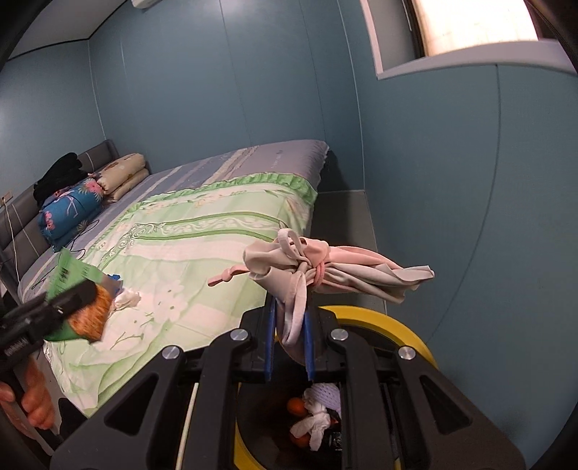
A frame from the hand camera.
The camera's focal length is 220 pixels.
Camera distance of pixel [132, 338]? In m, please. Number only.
0.332

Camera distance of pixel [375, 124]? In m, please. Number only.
0.899

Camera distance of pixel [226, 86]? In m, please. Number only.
1.415

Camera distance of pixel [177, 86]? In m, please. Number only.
1.435

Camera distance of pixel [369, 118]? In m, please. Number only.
1.041

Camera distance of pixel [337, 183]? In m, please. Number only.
1.757

